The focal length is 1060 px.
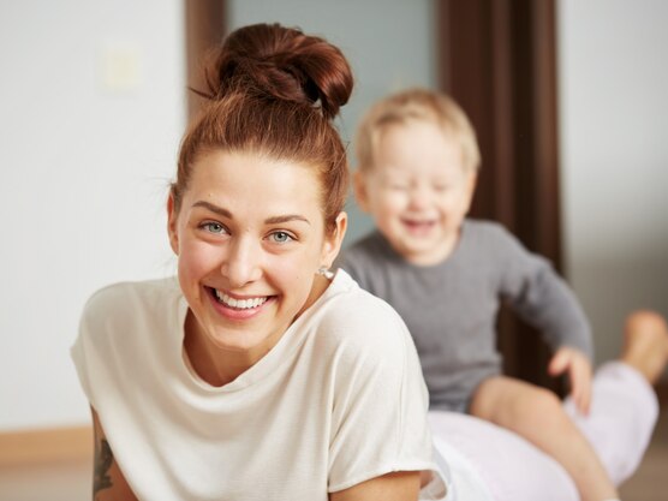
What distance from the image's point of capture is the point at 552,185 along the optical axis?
2.77 m

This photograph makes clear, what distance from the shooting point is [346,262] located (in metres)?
1.78

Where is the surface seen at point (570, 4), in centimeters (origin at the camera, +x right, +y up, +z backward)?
(61, 64, -275)

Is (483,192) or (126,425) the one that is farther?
(483,192)

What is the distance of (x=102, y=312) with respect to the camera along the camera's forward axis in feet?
4.03

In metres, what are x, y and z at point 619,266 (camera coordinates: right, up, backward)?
(0.74, -0.04, -2.76)

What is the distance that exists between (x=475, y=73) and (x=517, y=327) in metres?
0.69

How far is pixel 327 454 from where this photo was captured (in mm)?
1053

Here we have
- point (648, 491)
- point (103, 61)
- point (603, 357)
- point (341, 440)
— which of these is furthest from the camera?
point (603, 357)

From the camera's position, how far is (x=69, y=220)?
2.32 meters

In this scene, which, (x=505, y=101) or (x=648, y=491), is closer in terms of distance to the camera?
(x=648, y=491)

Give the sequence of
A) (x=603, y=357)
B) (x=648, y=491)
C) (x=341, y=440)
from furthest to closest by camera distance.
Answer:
(x=603, y=357), (x=648, y=491), (x=341, y=440)

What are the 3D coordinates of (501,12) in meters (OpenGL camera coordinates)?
(0.45, 0.64, -2.84)

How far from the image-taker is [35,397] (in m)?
2.31

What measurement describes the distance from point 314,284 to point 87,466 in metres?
1.20

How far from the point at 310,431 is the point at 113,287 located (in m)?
0.33

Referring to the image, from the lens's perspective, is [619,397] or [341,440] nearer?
[341,440]

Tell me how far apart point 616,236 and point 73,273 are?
1.37 meters

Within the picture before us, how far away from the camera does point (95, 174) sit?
2.33m

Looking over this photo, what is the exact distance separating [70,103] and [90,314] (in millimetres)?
1189

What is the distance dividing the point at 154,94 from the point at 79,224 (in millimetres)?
333

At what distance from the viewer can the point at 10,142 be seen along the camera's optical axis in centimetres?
228

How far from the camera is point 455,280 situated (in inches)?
70.3
